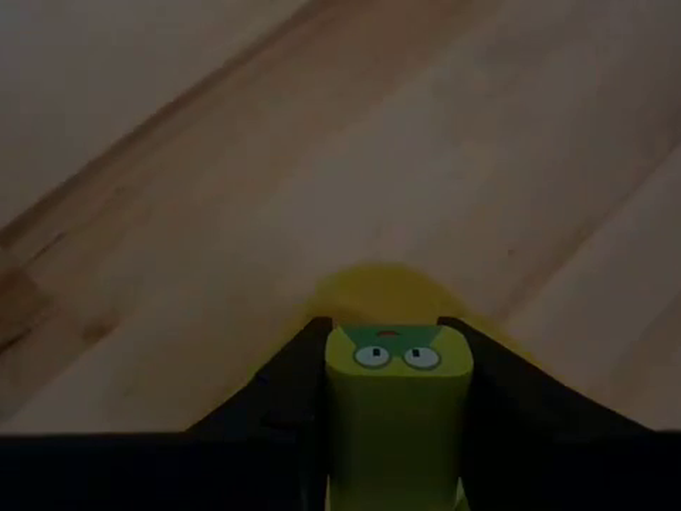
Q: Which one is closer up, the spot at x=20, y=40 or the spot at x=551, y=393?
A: The spot at x=551, y=393.
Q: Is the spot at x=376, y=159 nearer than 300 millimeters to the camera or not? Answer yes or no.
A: Yes.
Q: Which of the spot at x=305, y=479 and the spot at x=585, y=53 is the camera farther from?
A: The spot at x=585, y=53.
